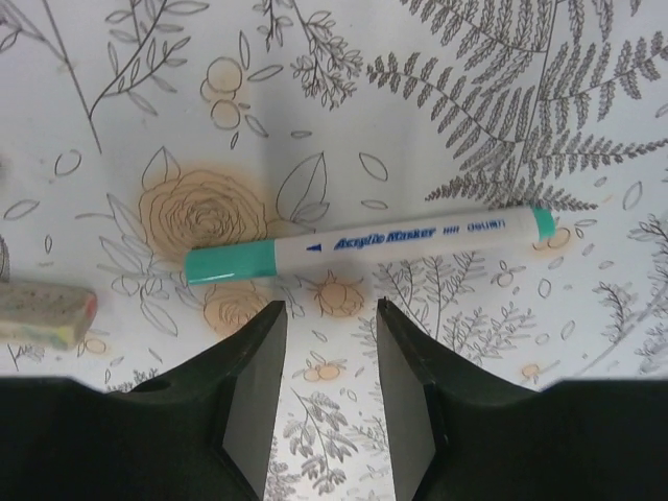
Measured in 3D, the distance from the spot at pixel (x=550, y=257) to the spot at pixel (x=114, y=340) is 174 mm.
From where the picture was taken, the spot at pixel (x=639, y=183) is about 137 mm away.
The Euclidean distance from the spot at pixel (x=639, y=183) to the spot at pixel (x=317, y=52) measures 115 mm.
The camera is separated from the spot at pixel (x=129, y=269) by 144 mm.
